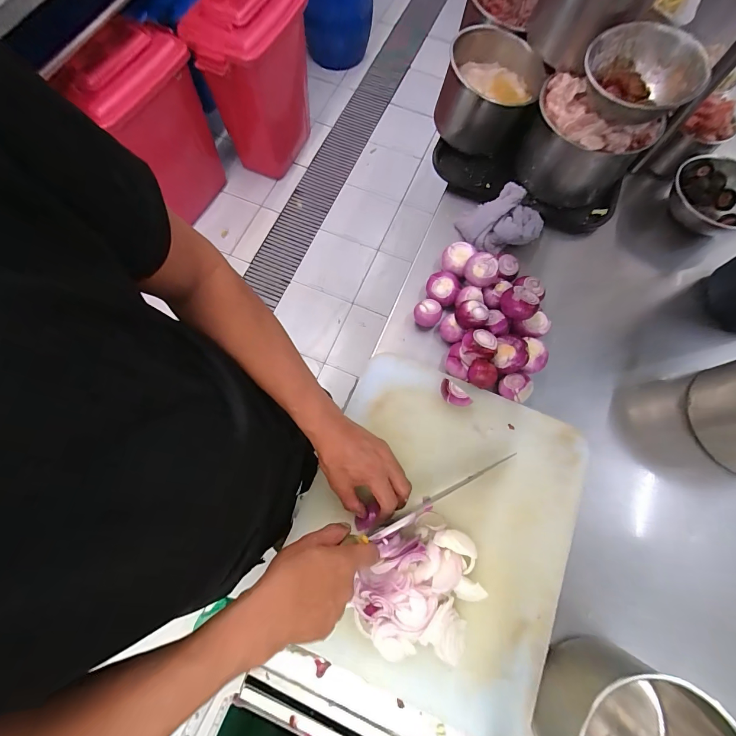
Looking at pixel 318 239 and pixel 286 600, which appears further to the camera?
pixel 318 239

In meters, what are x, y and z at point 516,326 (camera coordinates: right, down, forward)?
(0.233, -0.065, 0.546)

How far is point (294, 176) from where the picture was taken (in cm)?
178.4

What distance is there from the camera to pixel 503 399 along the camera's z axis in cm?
51.6

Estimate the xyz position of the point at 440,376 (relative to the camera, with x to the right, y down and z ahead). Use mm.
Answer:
(110, 13, 528)

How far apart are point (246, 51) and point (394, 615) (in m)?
1.62

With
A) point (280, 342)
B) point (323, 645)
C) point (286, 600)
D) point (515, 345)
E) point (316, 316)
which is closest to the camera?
point (286, 600)

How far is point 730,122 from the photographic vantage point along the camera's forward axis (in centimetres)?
59.9

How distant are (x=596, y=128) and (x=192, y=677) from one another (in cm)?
81.0

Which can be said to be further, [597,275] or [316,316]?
[316,316]

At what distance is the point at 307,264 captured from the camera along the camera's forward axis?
169.8cm

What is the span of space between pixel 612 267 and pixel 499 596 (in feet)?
1.90

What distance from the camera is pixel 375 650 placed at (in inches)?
16.45

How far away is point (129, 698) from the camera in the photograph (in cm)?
24.6

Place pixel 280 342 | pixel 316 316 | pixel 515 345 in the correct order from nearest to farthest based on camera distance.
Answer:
pixel 280 342 → pixel 515 345 → pixel 316 316

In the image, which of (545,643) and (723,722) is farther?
(545,643)

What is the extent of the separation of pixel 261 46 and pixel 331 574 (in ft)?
5.19

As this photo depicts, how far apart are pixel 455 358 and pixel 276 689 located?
0.49m

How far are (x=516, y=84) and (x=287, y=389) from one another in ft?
2.36

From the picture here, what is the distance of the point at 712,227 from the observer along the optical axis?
1.979ft

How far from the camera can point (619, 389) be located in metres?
0.55

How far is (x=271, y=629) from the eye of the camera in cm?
29.3

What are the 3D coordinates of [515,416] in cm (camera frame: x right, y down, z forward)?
(21.4, 7.0, 50.7)
